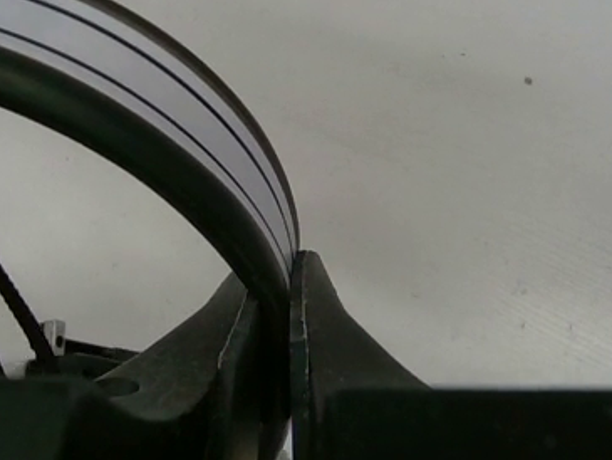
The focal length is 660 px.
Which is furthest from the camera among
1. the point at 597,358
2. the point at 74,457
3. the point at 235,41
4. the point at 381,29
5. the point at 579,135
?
the point at 235,41

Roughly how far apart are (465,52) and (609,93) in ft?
0.37

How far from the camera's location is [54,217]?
621 millimetres

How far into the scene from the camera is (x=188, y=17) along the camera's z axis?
62.1 cm

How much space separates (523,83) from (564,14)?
0.06 m

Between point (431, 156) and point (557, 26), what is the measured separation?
5.45 inches

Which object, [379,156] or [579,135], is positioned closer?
[579,135]

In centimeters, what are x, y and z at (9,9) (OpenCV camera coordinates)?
(-4.5, -3.3, 9.7)

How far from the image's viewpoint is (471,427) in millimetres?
34

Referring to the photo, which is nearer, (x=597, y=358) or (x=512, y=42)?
(x=597, y=358)

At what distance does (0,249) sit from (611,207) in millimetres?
540

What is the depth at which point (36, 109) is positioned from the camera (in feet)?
0.30

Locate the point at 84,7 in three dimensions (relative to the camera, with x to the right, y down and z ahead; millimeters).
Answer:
(-37, -37, 107)

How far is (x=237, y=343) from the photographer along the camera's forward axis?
92 millimetres

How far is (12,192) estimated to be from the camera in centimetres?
64.8

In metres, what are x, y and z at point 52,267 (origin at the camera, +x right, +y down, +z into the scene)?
(-0.233, 0.034, 0.608)

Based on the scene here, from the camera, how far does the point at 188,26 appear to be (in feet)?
2.03

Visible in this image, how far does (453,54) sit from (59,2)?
1.485ft

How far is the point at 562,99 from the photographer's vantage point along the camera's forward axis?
0.48 metres

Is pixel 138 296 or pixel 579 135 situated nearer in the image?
pixel 579 135

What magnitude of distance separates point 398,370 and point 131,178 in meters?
0.55

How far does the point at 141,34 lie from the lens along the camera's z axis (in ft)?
0.37

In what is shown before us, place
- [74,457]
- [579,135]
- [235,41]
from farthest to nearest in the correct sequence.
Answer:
[235,41] > [579,135] > [74,457]
